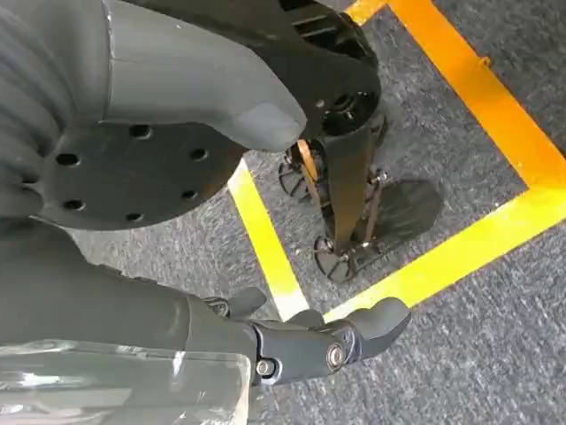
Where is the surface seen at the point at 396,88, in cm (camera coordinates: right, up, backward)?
(21.4, 23.2, -70.7)

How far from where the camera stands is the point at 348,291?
67.0cm

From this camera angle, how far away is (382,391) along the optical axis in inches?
23.65

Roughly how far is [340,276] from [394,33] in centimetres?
48.3

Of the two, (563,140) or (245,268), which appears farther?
(245,268)

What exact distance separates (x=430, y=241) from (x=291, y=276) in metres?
0.268

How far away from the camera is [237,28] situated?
20.8 centimetres

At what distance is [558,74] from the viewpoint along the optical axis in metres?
0.564

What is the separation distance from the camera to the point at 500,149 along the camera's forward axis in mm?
585

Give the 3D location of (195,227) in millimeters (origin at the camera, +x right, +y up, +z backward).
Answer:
(-198, -36, -893)

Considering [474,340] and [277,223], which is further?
[277,223]

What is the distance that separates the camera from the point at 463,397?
0.537 meters

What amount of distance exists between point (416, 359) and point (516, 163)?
34.3cm

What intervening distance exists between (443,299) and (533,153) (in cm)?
26.3

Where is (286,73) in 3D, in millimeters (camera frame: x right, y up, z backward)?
(2, 86, -240)

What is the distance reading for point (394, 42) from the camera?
73.1 cm

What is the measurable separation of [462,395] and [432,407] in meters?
0.049

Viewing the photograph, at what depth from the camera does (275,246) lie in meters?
0.771

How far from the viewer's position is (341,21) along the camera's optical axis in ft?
0.888

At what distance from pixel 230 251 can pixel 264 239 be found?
89mm

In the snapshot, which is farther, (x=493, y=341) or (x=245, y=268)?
(x=245, y=268)
